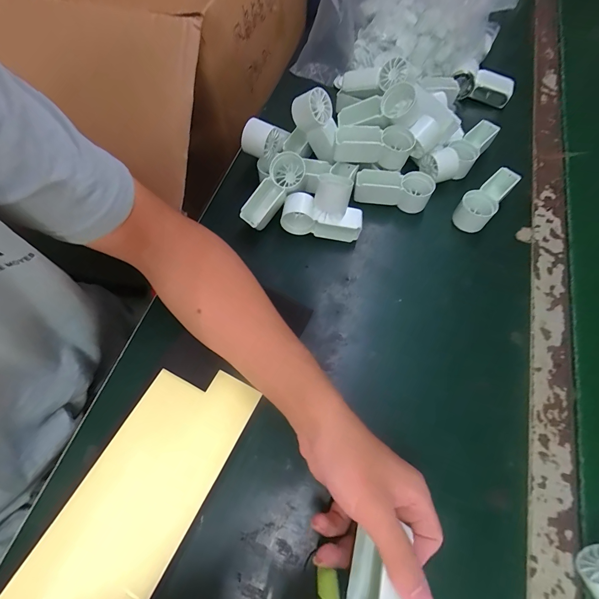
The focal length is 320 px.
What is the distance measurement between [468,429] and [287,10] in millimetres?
598

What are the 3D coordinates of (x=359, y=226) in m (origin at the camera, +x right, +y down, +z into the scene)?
(0.070, -0.084, 0.369)

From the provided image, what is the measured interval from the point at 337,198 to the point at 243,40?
0.228m

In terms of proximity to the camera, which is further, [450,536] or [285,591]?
[450,536]

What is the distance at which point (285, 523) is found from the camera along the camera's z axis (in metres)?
0.267

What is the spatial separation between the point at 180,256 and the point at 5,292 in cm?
12.4

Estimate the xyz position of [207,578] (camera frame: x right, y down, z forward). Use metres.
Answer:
(-0.072, 0.219, 0.250)

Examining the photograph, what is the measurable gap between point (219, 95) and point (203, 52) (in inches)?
2.23

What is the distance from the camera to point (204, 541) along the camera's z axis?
0.261 m

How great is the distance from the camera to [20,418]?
10.86 inches

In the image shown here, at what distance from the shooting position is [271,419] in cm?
29.3

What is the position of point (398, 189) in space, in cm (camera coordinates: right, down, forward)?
(12.1, -13.4, 39.0)

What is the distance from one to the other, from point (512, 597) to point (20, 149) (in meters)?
0.474

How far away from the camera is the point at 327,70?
0.509 metres

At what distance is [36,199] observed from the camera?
8.30 inches

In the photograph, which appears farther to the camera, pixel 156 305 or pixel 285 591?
pixel 156 305

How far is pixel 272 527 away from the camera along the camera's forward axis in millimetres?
267

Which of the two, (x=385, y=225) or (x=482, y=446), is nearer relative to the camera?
(x=482, y=446)

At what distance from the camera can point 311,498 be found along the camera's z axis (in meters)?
0.273

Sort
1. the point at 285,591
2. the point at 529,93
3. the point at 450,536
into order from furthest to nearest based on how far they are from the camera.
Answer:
the point at 529,93
the point at 450,536
the point at 285,591

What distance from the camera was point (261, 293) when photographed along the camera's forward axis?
296mm

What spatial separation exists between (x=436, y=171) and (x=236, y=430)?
38.5 centimetres

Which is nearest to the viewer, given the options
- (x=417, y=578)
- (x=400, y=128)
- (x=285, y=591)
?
(x=417, y=578)
